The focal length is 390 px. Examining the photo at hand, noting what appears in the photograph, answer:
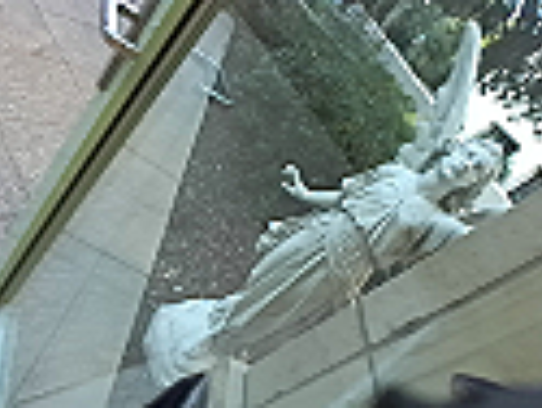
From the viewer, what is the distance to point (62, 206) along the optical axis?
34.39 inches

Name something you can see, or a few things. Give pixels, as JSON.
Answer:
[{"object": "pale winged statue", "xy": [318, 262]}]

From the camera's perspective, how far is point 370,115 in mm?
422

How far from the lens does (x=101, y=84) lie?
2.457ft

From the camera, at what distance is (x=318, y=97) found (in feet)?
1.405

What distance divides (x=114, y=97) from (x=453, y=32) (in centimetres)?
56.5

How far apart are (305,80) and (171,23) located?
0.810ft

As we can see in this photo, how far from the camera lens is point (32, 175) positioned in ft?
5.125

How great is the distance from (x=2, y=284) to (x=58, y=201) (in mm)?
317

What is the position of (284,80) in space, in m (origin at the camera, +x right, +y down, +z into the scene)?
(0.015, -0.140, 0.443)

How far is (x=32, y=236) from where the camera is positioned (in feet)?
3.043

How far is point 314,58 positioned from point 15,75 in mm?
1894

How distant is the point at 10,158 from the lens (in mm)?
1512

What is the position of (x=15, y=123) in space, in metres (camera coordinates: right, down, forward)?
(-1.046, -0.329, 1.626)

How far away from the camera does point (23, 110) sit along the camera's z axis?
66.93 inches
